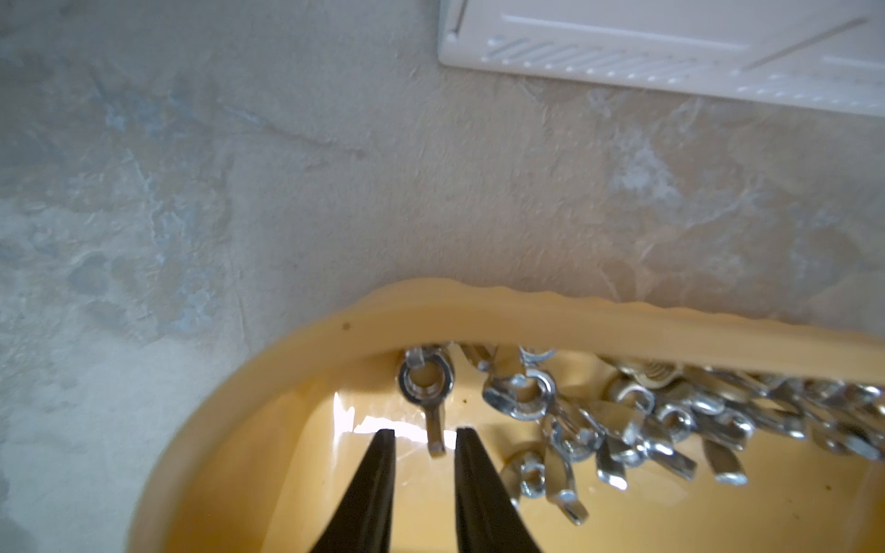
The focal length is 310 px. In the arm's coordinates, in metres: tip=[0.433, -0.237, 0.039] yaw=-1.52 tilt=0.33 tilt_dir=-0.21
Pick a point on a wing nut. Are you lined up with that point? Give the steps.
Wing nut: pixel (426, 384)
Going straight down, the gripper lands at: (426, 419)
Gap right in the picture: about 0.001 m
Gap up in the picture: about 0.012 m
Picture right, in the arm's axes = (cos(yaw), sin(yaw)) = (cos(-1.52), sin(-1.52)) = (0.051, -0.999)
Picture up, in the arm's axes = (-sin(yaw), cos(yaw)) = (0.999, 0.051)
Move = gap right * picture right + gap up * picture up = 0.001 * (0.051, -0.999) + 0.012 * (0.999, 0.051) = (0.012, 0.000) m
New position = tip + move = (0.433, -0.237) + (0.012, 0.000) = (0.445, -0.237) m
Length of the move = sqrt(0.012^2 + 0.000^2) = 0.012 m
Lined up (within 0.02 m)? 0.012 < 0.02, so yes
